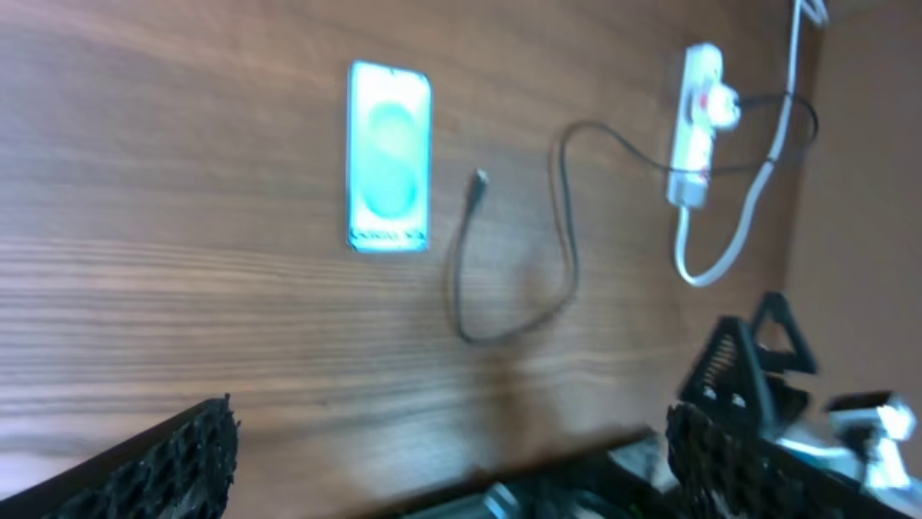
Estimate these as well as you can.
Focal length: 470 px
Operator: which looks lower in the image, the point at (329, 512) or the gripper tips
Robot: The point at (329, 512) is lower in the image.
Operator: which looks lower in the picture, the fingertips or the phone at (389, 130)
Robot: In the picture, the fingertips appear lower than the phone at (389, 130).
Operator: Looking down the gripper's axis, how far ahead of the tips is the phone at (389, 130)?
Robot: 31.9 cm more.
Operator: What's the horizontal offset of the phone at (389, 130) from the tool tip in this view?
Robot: Something like 5.9 cm to the left.
